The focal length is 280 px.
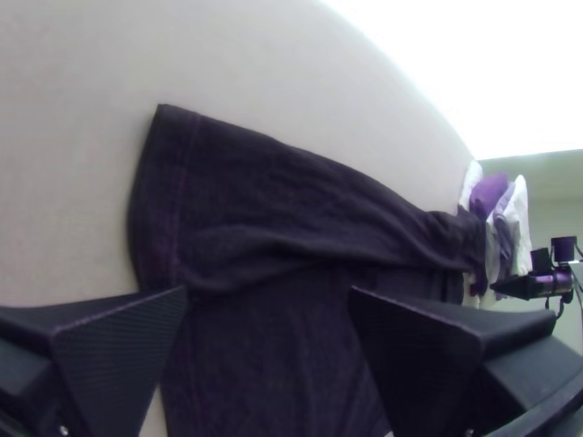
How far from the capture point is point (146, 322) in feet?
0.233

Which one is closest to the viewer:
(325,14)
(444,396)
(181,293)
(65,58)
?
(444,396)

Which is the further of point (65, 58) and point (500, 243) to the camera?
point (500, 243)

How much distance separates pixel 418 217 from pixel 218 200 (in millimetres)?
302

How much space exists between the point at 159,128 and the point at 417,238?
34.3 centimetres

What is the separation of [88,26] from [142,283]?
0.194 metres

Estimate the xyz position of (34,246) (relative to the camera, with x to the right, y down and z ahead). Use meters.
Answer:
(-0.148, 0.016, 0.110)

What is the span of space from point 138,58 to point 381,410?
50.6cm

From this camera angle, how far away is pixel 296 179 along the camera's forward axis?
0.236 meters

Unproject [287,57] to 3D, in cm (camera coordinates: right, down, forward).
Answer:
(-0.1, -16.3, 24.9)

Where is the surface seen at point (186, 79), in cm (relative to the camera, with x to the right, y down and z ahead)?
(-7.6, -10.5, 18.0)

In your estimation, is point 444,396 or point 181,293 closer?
point 444,396

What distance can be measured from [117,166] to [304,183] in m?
0.152

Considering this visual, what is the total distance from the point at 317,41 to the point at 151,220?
27.4 cm

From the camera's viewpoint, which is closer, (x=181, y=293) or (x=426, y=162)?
(x=181, y=293)

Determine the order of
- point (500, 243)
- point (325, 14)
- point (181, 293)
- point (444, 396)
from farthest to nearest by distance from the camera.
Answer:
point (500, 243) → point (325, 14) → point (181, 293) → point (444, 396)

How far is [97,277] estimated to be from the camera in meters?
0.136

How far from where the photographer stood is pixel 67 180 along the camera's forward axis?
4.97 inches

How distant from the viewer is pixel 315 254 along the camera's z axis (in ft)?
0.782

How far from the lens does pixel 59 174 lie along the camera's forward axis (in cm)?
12.3

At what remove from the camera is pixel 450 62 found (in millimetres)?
538

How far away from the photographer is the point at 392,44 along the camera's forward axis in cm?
42.6

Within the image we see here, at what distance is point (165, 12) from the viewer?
0.548 ft
